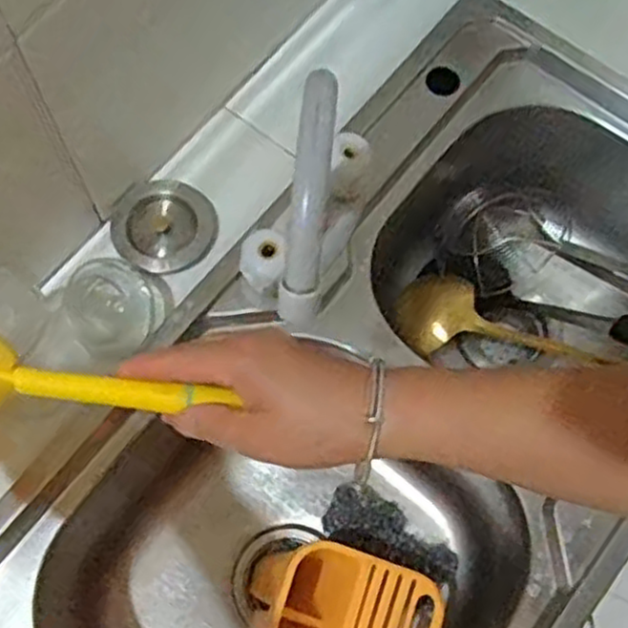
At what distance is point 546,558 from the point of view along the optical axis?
0.56 m

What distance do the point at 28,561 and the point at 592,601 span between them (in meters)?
0.43

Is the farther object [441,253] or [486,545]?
[441,253]

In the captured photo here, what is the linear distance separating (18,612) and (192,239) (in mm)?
335

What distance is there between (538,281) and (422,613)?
1.284ft

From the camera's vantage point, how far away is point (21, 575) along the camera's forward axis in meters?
0.56

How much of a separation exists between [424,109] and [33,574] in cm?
52.7

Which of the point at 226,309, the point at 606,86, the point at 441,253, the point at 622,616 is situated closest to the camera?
the point at 622,616

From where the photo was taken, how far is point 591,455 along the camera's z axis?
35.8 centimetres

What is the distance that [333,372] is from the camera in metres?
0.39

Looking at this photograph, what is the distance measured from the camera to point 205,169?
733 mm

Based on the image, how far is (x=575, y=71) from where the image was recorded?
28.63 inches

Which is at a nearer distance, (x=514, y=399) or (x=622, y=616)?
(x=514, y=399)

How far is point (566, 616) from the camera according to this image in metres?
0.54

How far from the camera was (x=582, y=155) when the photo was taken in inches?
29.46

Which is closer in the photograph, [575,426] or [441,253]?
[575,426]

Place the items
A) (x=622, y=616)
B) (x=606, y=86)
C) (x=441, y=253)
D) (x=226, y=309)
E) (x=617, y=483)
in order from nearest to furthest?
(x=617, y=483) → (x=622, y=616) → (x=226, y=309) → (x=606, y=86) → (x=441, y=253)

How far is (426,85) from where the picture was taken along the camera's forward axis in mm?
724

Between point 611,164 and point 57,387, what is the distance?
566 millimetres

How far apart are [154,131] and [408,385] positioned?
22.88 inches

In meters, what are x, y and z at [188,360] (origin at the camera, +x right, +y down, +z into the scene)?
(-0.065, 0.026, 0.390)

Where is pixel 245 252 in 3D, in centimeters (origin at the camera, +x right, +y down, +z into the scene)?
(-5.1, -4.3, 57.8)

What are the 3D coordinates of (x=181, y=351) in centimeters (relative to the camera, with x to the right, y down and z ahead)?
(-6.9, 2.1, 39.2)
